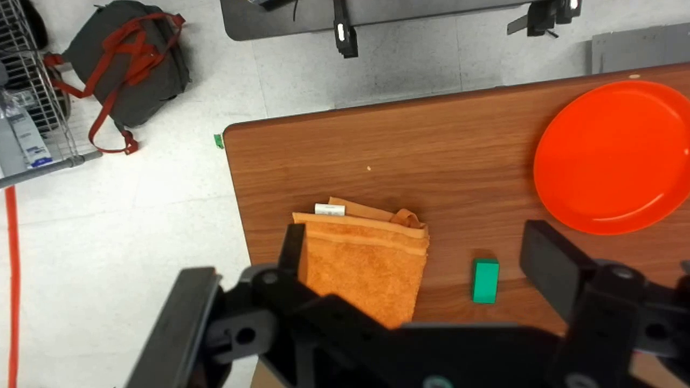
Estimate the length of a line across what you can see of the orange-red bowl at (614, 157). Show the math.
True span ≈ 18.7 cm
Edge pixels: (611, 83), (611, 235)
Span in the image = 235 - 83 = 152 px
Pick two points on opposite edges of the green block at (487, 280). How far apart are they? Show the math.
True span ≈ 3.5 cm
Edge pixels: (471, 280), (498, 281)
Span in the image = sqrt((498 - 471)^2 + (281 - 280)^2) = 27 px
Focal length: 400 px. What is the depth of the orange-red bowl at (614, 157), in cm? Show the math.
Depth = focal length * true span / span in the image = 400 * 18.7 / 152 = 49.2 cm
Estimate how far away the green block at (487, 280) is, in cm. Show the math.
Depth = focal length * true span / span in the image = 400 * 3.5 / 27 = 51.9 cm
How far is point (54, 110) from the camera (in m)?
1.310
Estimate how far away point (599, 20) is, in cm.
107.4
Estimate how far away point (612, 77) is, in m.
0.452
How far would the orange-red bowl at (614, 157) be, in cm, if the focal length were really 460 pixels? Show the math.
Depth = focal length * true span / span in the image = 460 * 18.7 / 152 = 56.6 cm
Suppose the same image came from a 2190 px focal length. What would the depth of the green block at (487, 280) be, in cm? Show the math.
Depth = focal length * true span / span in the image = 2190 * 3.5 / 27 = 283.9 cm
